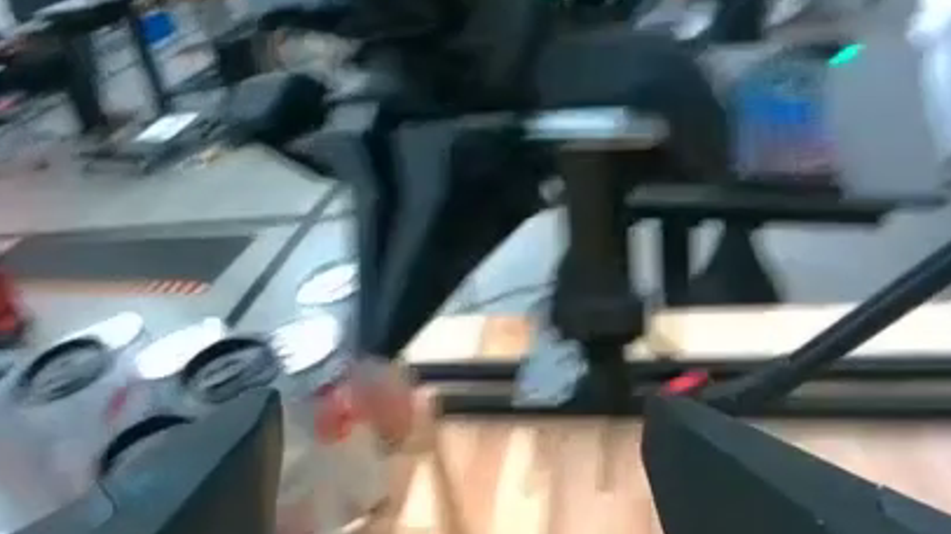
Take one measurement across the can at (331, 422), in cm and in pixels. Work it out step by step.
Real size ≈ 12.8 cm
Edges: (300, 322), (362, 516)
Apparent size = √((362 − 300)² + (516 − 322)²) = 204 px
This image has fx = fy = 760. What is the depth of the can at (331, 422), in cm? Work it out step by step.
Depth = focal length × real size / apparent size = 760 × 12.8 / 204 = 47.7 cm
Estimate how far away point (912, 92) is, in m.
1.10
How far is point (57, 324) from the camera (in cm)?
295.1
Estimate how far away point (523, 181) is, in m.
0.25
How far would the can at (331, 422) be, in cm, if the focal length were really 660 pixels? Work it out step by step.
Depth = focal length × real size / apparent size = 660 × 12.8 / 204 = 41.4 cm
